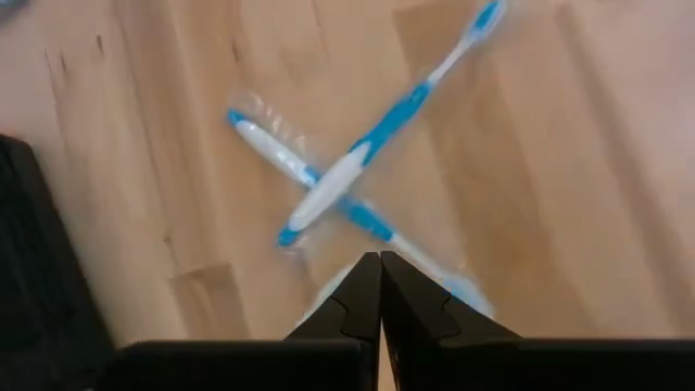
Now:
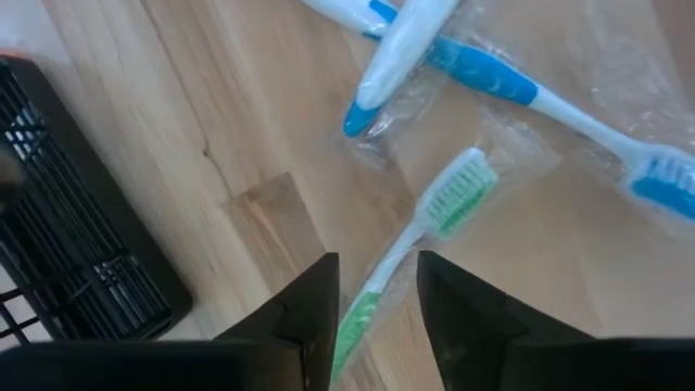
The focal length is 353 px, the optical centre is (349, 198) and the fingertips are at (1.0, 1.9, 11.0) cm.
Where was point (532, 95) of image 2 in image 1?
[390, 236]
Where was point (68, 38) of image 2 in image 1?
[67, 127]
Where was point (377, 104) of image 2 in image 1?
[301, 228]
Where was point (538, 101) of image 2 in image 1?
[392, 239]
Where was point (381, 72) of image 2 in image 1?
[306, 210]
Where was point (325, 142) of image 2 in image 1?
[261, 247]
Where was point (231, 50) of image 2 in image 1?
[205, 173]
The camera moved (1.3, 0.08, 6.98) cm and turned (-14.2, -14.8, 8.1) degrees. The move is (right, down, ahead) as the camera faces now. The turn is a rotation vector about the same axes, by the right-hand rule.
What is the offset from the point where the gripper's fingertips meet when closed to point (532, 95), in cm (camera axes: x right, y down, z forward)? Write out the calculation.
Same point in image 1: (390, 236)
Lens distortion: too large to triangulate
Depth by eye: about 11.0 cm
Right of the camera = (x - centre x) * depth / focal length = (532 - 349) * 11.0 / 353 = 5.7 cm
Down from the camera = (y - centre y) * depth / focal length = (95 - 198) * 11.0 / 353 = -3.2 cm
Offset = (right, down, depth) - fingertips = (5.7, -3.2, 11.0) - (1.0, 1.9, 11.0) = (4.7, -5.1, 0.0) cm
Between the fingers? no
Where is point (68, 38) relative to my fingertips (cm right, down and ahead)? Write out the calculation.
Same point in image 1: (67, 127)
Lens distortion: small
Corrected for the turn = (67, 127) rotated by (14.2, 14.8, -8.1) degrees = (169, 81)
Parallax in x = 169 - 68 = 101 px
Pixels from centre = 169 - 349 = -180 px
Depth = (focal length * move right - pixels from centre * move ahead) / parallax = (353 * 1.3 - (-180) * 6.98) / 101 = (458.9 - (-1256.4)) / 101 = 1715.3 / 101 = 17.0 cm
Right of the camera: about -13.7 cm
Down from the camera: about -7.8 cm
Offset = (right, down, depth) - fingertips = (-13.7, -7.8, 17.0) - (1.0, 1.9, 11.0) = (-14.7, -9.7, 6.0) cm
Between the fingers? no
